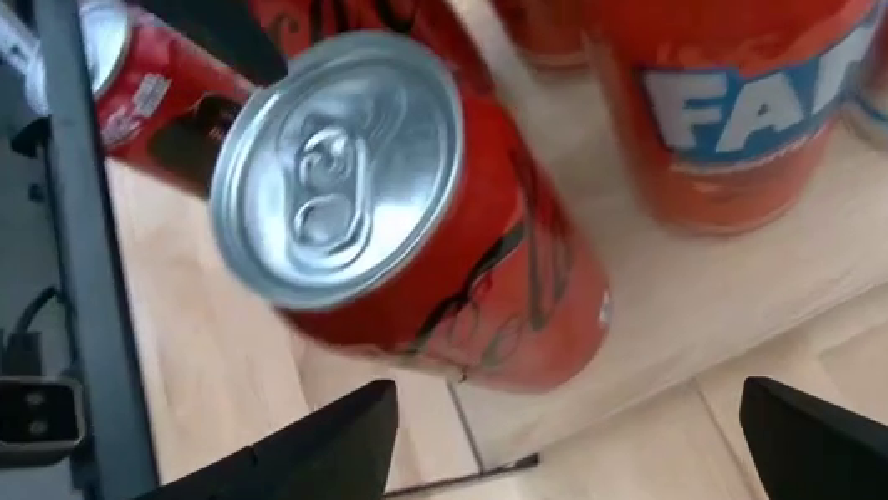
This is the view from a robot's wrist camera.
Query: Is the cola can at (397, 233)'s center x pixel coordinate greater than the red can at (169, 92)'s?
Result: yes
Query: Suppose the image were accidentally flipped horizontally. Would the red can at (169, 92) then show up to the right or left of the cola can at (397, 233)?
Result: right
